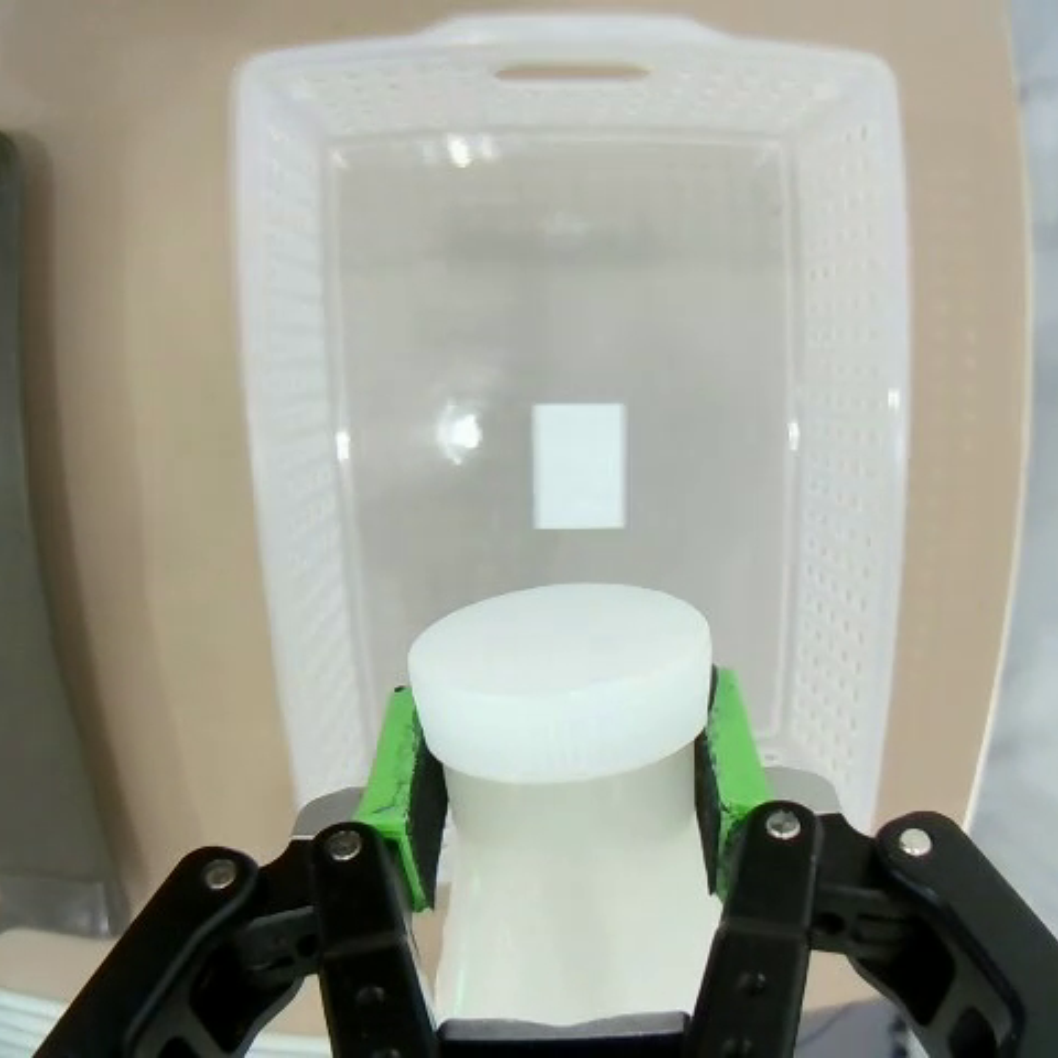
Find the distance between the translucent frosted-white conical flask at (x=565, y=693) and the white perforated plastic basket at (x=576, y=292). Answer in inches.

8.9in

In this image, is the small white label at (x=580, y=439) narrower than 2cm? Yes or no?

no

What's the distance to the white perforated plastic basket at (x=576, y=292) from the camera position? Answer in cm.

30.6cm

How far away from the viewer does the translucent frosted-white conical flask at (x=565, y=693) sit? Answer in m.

0.117m

